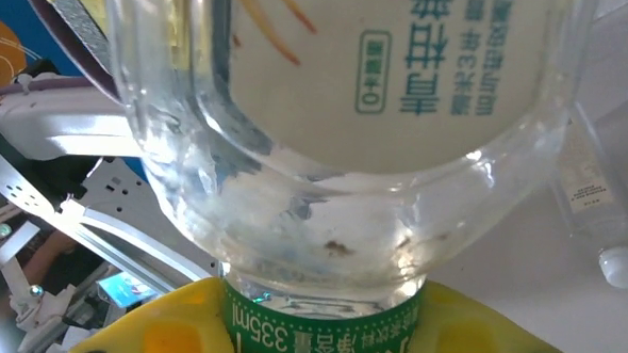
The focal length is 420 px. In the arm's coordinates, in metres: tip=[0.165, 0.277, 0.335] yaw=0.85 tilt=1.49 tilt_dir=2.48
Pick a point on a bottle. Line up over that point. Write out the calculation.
Bottle: at (591, 194)
Going straight down, the gripper lands: below the picture
Error right in the picture ≈ 0.103 m
Error up in the picture ≈ 0.230 m
Picture right, in the arm's axes = (cos(yaw), sin(yaw)) = (cos(0.85), sin(0.85)) = (0.660, 0.751)
Picture up, in the arm's axes = (-sin(yaw), cos(yaw)) = (-0.751, 0.660)
Move = error right · picture right + error up · picture up = 0.103 · (0.660, 0.751) + 0.230 · (-0.751, 0.660) = (-0.105, 0.229) m
New position = tip + move = (0.165, 0.277) + (-0.105, 0.229) = (0.060, 0.506) m
Length of the move = √((-0.105)² + 0.229²) = 0.252 m
Lined up already (within 0.02 m)? 0.252 ≥ 0.02, so no
